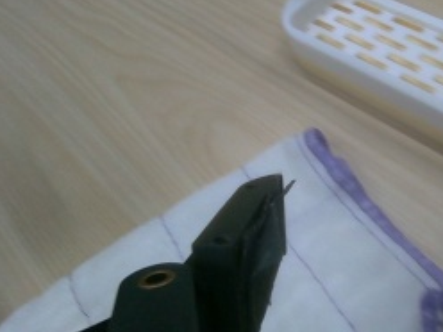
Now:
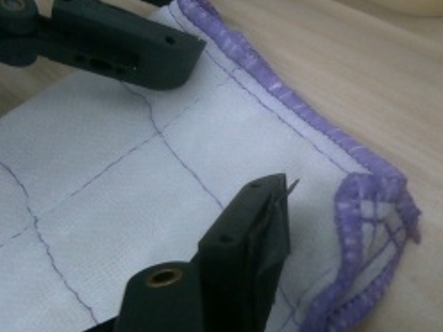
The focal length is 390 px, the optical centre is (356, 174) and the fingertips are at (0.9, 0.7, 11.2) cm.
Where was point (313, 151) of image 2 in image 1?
[395, 261]
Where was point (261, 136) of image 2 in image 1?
[357, 244]
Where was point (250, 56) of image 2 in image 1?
[351, 181]
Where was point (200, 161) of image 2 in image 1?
[313, 258]
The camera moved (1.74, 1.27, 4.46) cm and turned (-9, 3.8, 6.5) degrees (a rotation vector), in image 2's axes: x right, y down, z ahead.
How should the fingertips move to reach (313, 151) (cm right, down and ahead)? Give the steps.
Match in image 1: (395, 261)
Lens distortion: small
Corrected for the turn = (395, 261) rotated by (9, -3.8, -6.5) degrees = (374, 195)
Parallax in x = 374 - 313 = 61 px
Pixels from centre = 374 - 356 = 18 px
Depth = (focal length * move right - pixels from centre * move ahead) / parallax = (390 * 1.74 - 18 * 4.46) / 61 = (678.6 - 80.28) / 61 = 598.32 / 61 = 9.8 cm
Right of the camera = (x - centre x) * depth / focal length = (313 - 356) * 9.8 / 390 = -1.1 cm
Down from the camera = (y - centre y) * depth / focal length = (151 - 174) * 9.8 / 390 = -0.6 cm
Offset = (right, down, depth) - fingertips = (-1.1, -0.6, 9.8) - (0.9, 0.7, 11.2) = (-2.0, -1.3, -1.4) cm
Between the fingers? maybe
